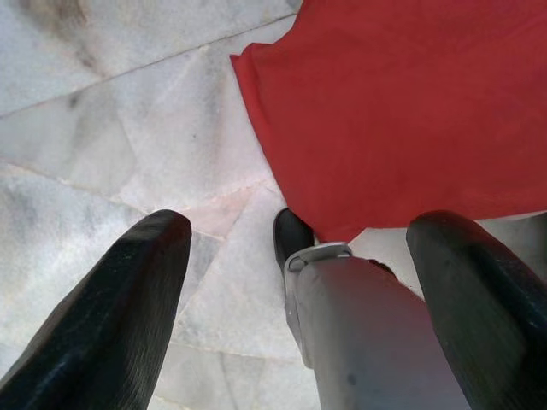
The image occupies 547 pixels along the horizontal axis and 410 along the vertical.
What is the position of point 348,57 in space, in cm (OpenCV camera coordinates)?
(8.2, -16.4, 39.0)

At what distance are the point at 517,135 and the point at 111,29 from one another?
630mm

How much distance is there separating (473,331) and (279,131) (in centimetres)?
48.8

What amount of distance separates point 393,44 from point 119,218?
510 millimetres

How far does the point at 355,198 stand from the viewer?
450 millimetres

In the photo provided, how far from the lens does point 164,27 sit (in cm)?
60.0

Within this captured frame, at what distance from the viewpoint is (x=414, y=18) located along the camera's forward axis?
1.051 feet

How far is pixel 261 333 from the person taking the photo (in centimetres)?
61.3

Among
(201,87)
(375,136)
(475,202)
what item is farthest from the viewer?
(201,87)

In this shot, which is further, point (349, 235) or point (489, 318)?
point (349, 235)

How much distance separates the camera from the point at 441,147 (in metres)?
0.339

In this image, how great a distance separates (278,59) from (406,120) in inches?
8.71

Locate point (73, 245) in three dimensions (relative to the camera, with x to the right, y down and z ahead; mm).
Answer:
(-357, 75, 612)

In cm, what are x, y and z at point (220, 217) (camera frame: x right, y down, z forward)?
(-9.8, 2.5, 61.0)

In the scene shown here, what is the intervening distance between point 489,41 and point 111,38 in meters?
0.582

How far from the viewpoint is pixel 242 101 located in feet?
1.977

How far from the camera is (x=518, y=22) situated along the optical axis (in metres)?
0.264

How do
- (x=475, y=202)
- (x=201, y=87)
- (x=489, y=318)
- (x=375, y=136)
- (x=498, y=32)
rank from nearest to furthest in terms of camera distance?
(x=489, y=318), (x=498, y=32), (x=475, y=202), (x=375, y=136), (x=201, y=87)

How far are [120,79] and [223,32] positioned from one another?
19.8cm

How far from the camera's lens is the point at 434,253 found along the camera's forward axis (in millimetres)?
87

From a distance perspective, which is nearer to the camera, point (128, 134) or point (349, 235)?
point (349, 235)

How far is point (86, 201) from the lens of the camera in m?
0.610

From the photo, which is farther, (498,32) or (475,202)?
(475,202)
